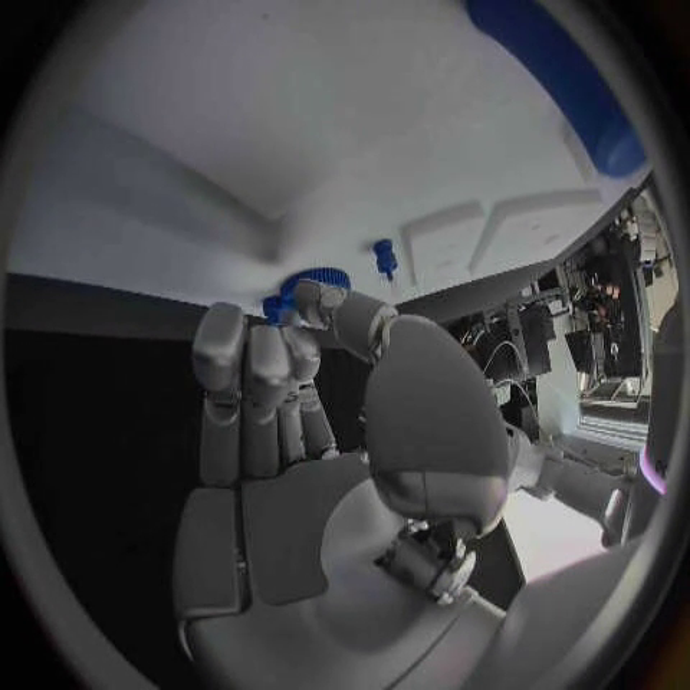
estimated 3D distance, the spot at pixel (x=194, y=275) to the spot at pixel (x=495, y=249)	24.3 centimetres
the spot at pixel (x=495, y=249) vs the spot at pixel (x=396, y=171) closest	The spot at pixel (x=396, y=171)
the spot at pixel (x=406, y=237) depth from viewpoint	11.8 centimetres
